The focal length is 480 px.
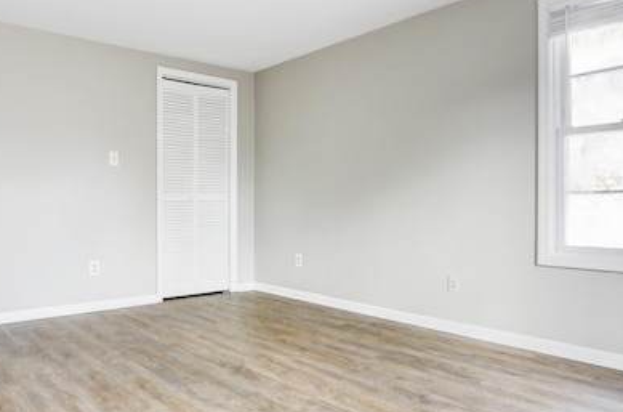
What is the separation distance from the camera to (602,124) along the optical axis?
3199 millimetres

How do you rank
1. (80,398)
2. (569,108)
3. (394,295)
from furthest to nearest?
1. (394,295)
2. (569,108)
3. (80,398)

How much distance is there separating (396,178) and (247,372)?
2120 mm

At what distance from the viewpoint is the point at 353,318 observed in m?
4.14

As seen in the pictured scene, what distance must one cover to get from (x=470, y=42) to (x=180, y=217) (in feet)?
9.67

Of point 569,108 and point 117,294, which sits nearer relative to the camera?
point 569,108

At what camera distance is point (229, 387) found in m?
2.46

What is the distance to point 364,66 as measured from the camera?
438 cm

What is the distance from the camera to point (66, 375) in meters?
2.47

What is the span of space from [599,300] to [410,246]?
4.18 feet

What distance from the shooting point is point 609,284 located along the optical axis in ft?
10.2

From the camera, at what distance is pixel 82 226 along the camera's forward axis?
397cm

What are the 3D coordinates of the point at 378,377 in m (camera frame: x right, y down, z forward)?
(0.35, 0.95, 2.73)

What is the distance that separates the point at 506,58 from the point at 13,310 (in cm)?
410

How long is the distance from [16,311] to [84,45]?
2.35 m

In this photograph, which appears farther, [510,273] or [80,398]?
[510,273]

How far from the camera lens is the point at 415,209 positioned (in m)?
3.99

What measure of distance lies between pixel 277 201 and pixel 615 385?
3230 millimetres

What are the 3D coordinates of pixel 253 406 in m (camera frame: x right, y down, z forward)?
(-0.28, 0.95, 2.24)

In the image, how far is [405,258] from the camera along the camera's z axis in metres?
4.04

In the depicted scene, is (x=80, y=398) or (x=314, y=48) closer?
(x=80, y=398)

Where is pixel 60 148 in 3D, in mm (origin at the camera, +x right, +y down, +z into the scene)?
(-2154, -495, 3848)

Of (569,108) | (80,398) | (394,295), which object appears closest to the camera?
(80,398)
